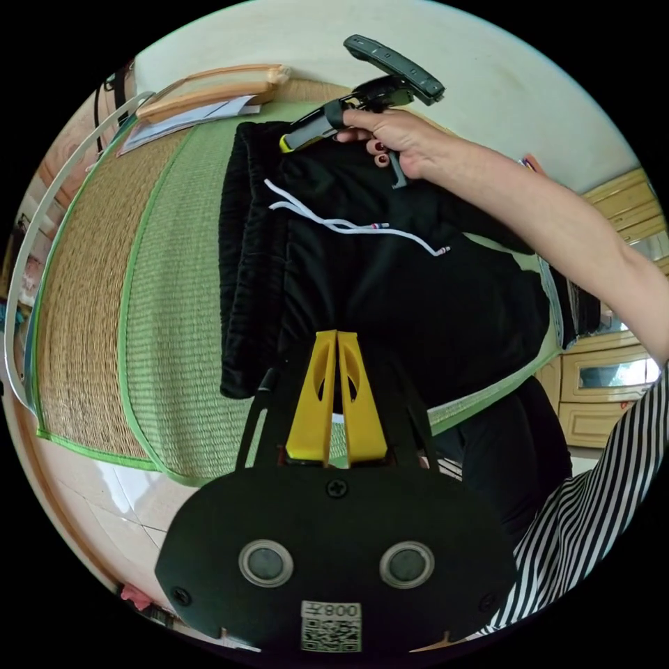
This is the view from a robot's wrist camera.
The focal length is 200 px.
camera depth of the surface at x=193, y=299 (mm):
184
distance from the surface at x=197, y=281 to the surface at x=201, y=281 (mm):
6
measured depth of the surface at x=203, y=413 (mm):
173
sensor-to-surface at x=201, y=281 distance (mm):
189
the surface at x=182, y=319 distance from viewpoint (mm):
178
the surface at x=219, y=428 camera distance (mm):
177
camera-to-surface at x=197, y=281 distance (mm):
187
